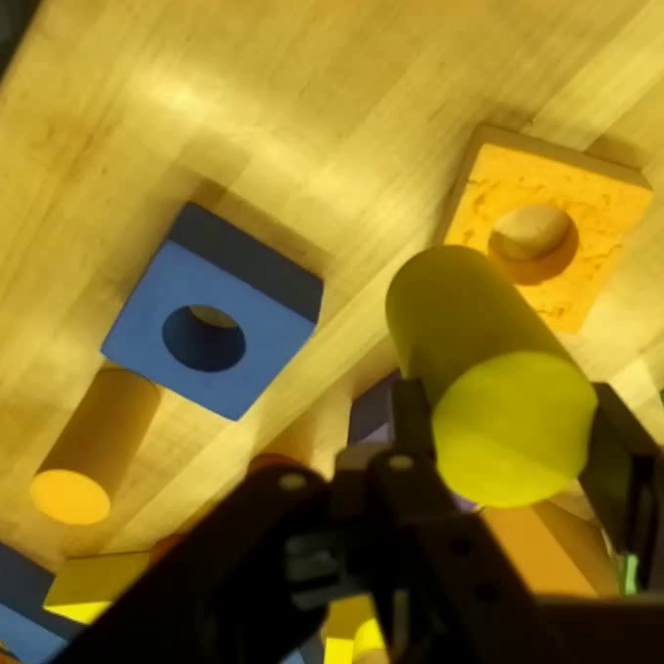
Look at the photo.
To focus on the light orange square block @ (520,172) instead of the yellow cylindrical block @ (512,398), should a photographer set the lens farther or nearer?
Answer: farther
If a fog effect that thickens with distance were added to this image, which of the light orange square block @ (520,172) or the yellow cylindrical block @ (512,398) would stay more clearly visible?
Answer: the yellow cylindrical block
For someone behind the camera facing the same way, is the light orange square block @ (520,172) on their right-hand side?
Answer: yes
